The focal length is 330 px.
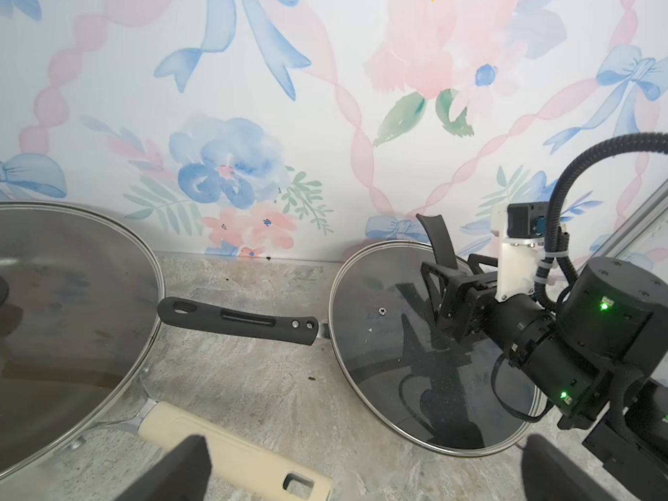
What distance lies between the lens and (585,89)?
45.5cm

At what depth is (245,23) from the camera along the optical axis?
378 mm

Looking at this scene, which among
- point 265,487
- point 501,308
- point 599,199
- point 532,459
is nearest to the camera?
point 532,459

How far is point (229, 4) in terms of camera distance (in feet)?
1.199

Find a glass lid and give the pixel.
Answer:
(32, 318)

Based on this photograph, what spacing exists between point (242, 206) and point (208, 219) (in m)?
0.058

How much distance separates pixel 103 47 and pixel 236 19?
5.61 inches

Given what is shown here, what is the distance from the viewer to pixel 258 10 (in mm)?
371

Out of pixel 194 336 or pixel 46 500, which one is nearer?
pixel 46 500

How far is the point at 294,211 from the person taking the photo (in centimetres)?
54.7

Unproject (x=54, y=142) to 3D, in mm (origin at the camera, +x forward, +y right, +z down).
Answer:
(441, -337, -123)

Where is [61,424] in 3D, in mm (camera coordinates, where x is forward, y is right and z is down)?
(299, -229, 139)

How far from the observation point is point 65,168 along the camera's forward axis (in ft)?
1.524

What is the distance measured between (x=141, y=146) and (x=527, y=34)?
0.514 m

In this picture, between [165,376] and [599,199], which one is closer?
[165,376]

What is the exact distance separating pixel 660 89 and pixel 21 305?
0.896 m

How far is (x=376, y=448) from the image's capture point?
40.2 cm

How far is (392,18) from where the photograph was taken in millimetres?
384
